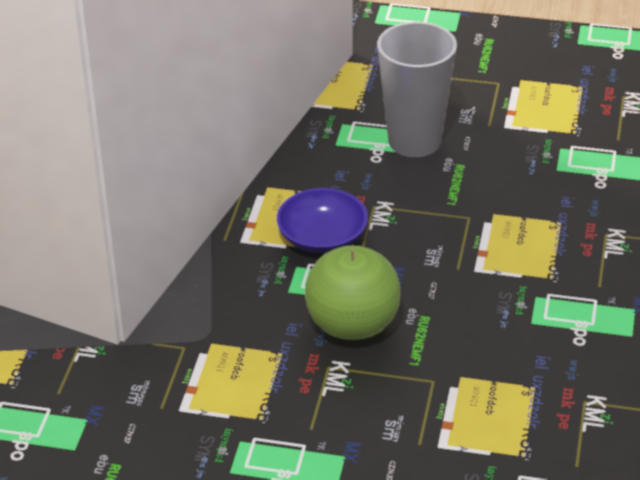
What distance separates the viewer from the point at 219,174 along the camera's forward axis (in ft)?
5.24

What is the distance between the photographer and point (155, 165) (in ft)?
4.82

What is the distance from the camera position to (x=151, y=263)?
1516 mm

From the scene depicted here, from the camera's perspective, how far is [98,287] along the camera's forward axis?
1.47m

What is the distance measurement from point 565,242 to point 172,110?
0.39 meters

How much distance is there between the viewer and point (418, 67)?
161.4 cm

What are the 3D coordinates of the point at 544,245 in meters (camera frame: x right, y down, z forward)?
(0.204, 0.005, 1.596)

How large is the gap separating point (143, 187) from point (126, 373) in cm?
15.8

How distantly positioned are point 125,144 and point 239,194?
25.9 cm

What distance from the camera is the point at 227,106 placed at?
1572 mm

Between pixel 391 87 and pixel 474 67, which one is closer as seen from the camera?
pixel 391 87

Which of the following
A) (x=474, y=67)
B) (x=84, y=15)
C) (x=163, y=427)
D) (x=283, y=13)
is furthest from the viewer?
(x=474, y=67)

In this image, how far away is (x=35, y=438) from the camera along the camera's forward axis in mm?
1427

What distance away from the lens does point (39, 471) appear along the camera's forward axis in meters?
1.40

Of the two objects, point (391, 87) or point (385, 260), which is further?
point (391, 87)

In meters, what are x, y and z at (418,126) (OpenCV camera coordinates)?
(0.093, -0.108, 1.668)

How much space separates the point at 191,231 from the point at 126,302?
11.4 centimetres
